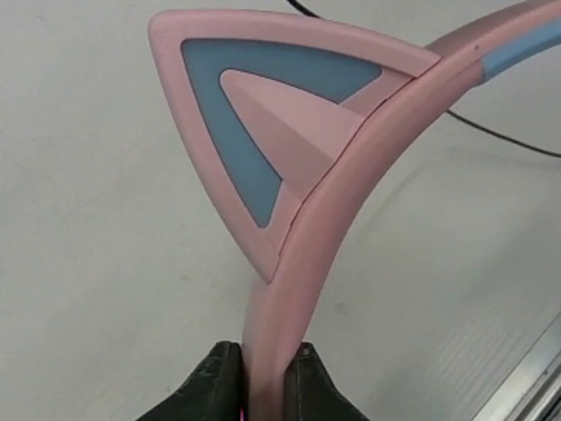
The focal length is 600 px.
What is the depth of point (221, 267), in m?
0.424
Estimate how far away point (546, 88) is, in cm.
46.8
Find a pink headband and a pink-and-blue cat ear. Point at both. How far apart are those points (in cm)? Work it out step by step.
Pink headband: at (330, 150), depth ~ 11.5 cm
Pink-and-blue cat ear: at (272, 91), depth ~ 11.1 cm
Gap across the image ~ 1.5 cm
Depth gap = 11.5 - 11.1 = 0.4 cm
Distance = sqrt(gap across the image**2 + depth gap**2) = sqrt(1.5**2 + 0.4**2) = 1.6 cm
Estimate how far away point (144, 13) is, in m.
0.469
